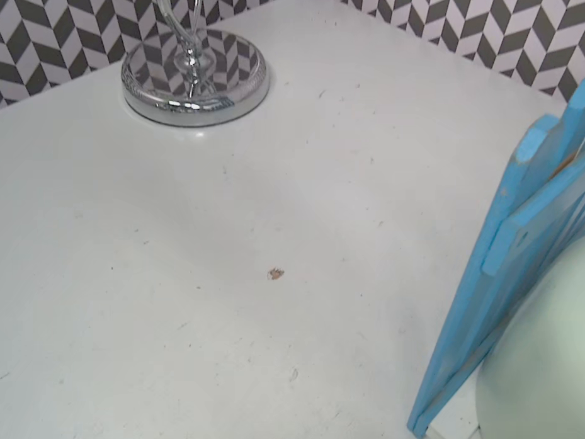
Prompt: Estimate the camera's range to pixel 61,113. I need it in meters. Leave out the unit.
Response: 0.425

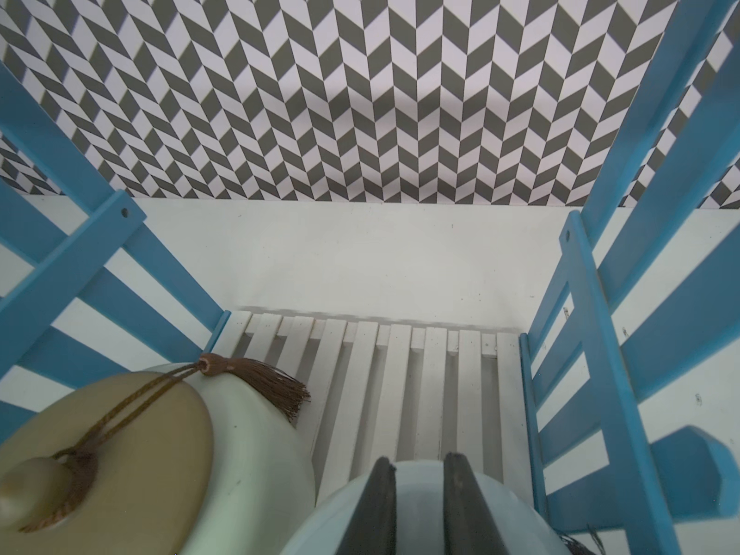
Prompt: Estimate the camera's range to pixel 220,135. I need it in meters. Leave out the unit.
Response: 0.393

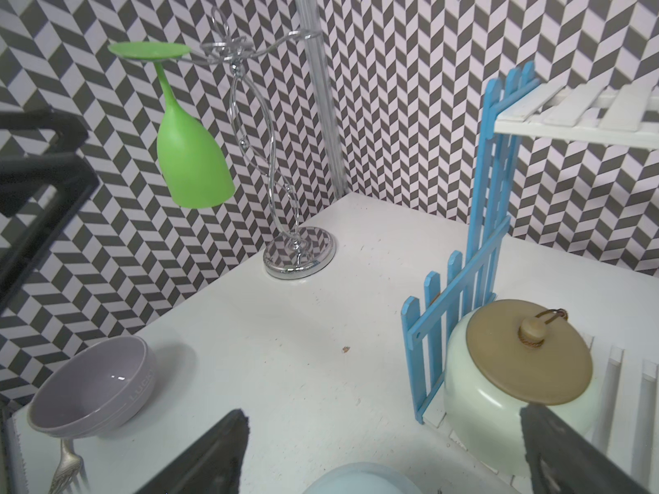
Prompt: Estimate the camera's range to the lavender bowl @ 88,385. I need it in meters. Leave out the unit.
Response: 0.398

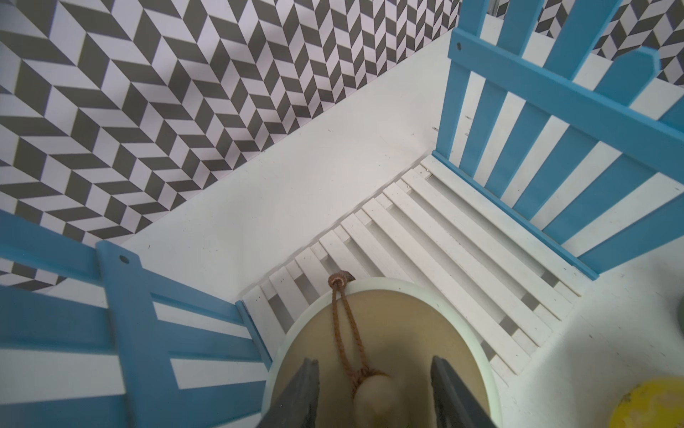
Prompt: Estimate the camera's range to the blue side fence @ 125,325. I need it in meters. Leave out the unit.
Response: 0.111

